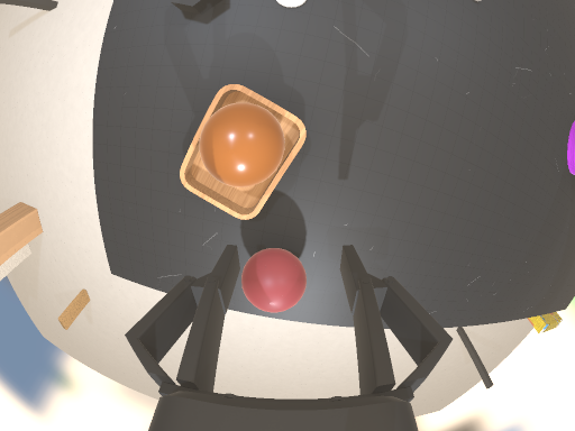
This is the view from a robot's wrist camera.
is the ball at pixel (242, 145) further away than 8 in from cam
No
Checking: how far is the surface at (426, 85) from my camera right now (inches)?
Approximately 6.0 in
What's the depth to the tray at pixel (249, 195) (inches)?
Approximately 7.6 in
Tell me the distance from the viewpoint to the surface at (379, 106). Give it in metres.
Approximately 0.162 m
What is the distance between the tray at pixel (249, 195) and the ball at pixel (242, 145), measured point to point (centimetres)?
Approximately 7.5 cm
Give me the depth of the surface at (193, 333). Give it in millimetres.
Approximately 87 mm
